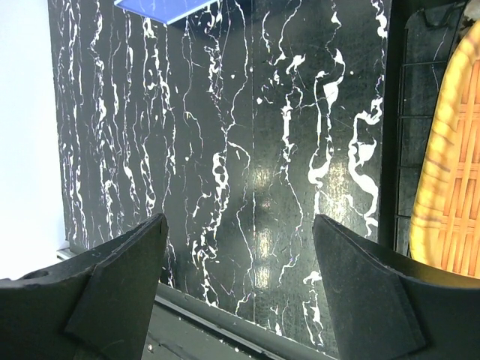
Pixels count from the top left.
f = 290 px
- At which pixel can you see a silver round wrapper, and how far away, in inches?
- I don't see any silver round wrapper in this image.
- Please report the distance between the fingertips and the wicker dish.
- approximately 4.8 inches
